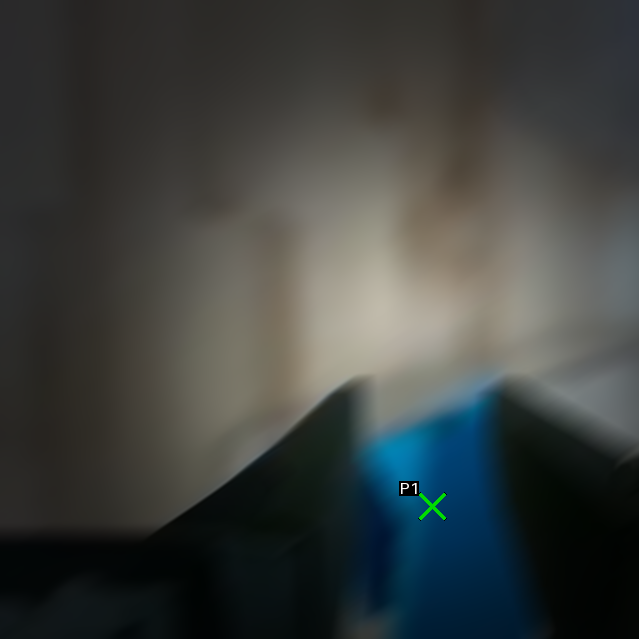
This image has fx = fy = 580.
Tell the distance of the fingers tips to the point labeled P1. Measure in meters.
0.113 metres.
